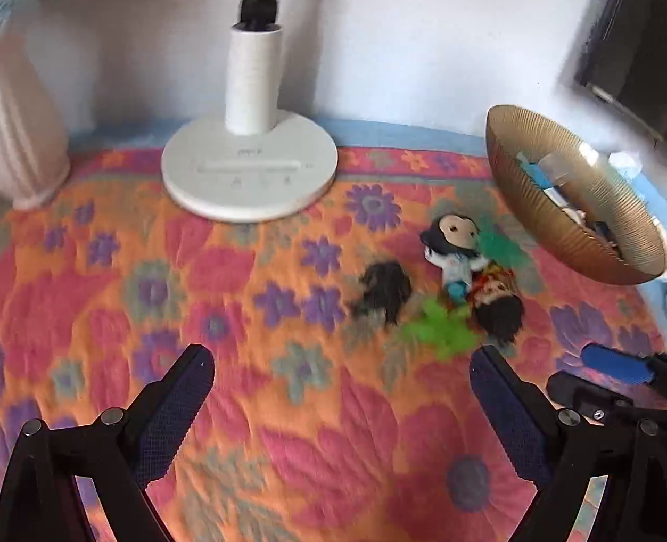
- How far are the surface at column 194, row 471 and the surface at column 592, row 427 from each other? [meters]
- 0.165 m
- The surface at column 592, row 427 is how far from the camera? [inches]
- 2.2 in
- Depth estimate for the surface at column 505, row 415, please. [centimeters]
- 7.9 cm
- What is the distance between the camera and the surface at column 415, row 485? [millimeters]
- 144 mm
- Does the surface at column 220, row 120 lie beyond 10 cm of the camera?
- yes
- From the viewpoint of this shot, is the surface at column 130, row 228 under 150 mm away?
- no
